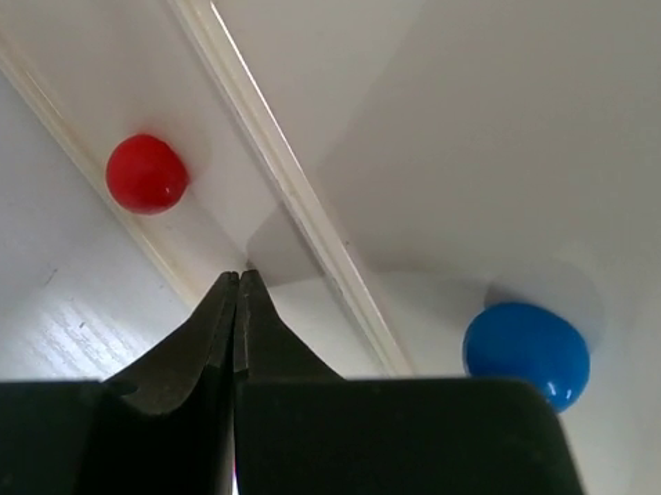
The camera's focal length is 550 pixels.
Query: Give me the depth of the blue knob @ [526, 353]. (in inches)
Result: approximately 3.4 in
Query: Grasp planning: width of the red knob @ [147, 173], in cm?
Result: approximately 1.9 cm
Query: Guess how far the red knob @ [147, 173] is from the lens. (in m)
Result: approximately 0.122 m
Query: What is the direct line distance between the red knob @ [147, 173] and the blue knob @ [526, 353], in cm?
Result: approximately 8.3 cm
